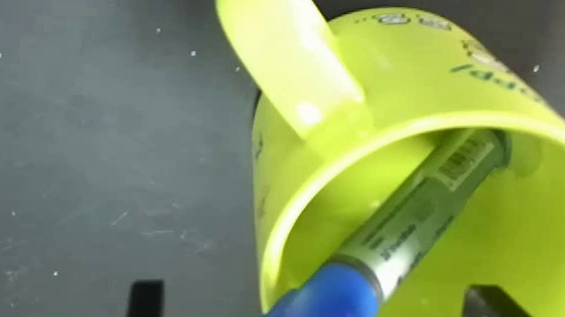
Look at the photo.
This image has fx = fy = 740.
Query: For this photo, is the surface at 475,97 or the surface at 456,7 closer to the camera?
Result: the surface at 475,97
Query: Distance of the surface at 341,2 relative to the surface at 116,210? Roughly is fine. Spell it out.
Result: eleven centimetres
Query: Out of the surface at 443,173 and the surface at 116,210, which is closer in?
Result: the surface at 443,173
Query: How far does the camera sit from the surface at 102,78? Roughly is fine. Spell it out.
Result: twenty-five centimetres
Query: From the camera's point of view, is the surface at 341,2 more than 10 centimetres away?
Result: yes
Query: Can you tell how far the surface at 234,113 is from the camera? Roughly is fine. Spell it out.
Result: twenty-six centimetres
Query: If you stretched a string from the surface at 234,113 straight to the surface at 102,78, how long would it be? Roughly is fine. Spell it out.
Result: five centimetres
